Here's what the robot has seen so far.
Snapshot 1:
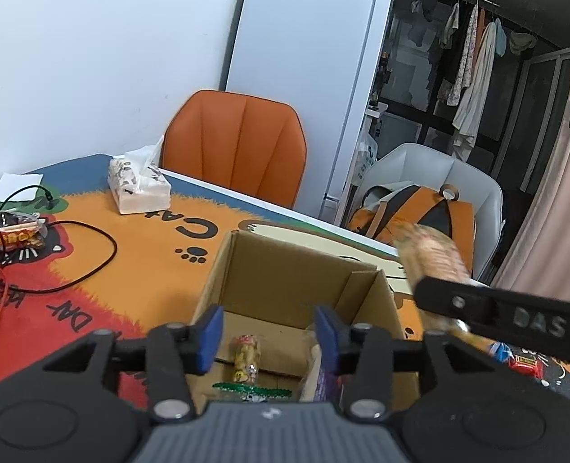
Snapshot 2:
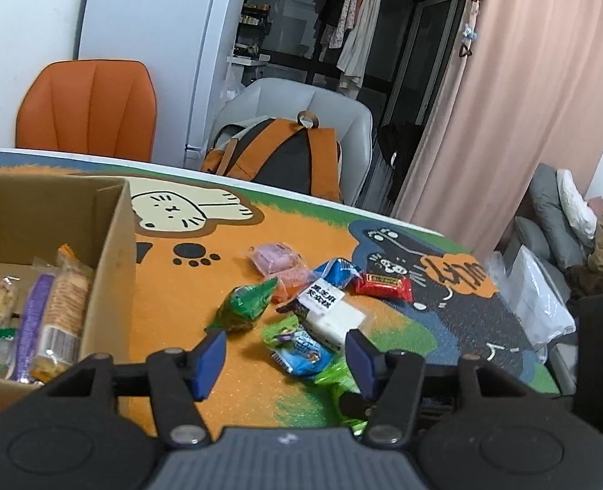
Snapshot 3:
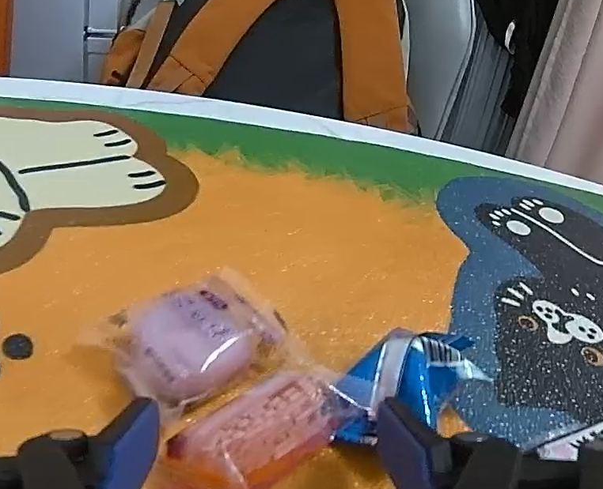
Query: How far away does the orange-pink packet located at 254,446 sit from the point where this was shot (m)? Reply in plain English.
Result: The depth is 0.147 m.
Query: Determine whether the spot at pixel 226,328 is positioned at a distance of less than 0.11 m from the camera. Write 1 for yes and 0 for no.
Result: 0
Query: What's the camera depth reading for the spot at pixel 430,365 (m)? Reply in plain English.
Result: 0.179 m, roughly.
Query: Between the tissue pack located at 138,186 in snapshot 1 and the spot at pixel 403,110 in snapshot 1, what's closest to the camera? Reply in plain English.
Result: The nearer one is the tissue pack located at 138,186 in snapshot 1.
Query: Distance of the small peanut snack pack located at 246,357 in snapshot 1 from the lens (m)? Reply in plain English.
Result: Approximately 0.276 m.
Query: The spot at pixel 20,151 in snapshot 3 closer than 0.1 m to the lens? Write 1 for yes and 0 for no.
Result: 0
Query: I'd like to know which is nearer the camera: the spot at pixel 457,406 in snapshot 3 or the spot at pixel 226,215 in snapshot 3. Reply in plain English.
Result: The spot at pixel 457,406 in snapshot 3 sits closer.
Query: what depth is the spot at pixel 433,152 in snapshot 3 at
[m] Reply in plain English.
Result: The spot at pixel 433,152 in snapshot 3 sits about 0.383 m away.
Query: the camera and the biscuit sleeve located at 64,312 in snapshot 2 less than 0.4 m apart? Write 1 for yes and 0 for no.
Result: 1
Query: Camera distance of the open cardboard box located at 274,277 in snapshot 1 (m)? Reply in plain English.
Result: Roughly 0.331 m from the viewpoint.
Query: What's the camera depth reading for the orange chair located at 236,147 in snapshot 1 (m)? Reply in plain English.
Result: The camera is 1.125 m from the orange chair located at 236,147 in snapshot 1.
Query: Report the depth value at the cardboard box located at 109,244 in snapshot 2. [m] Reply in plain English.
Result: Somewhere near 0.179 m.
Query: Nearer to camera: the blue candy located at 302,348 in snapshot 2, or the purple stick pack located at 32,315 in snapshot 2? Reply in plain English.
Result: It looks like the purple stick pack is nearer.
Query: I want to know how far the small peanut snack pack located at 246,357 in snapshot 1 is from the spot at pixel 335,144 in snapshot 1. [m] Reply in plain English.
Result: Best guess: 1.010 m.
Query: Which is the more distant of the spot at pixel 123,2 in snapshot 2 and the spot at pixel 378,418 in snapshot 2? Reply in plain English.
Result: Probably the spot at pixel 123,2 in snapshot 2.
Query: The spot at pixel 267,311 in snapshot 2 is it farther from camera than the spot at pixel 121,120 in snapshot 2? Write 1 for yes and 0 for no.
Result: 0
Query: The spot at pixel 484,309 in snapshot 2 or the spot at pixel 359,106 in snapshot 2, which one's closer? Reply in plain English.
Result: It looks like the spot at pixel 484,309 in snapshot 2 is nearer.
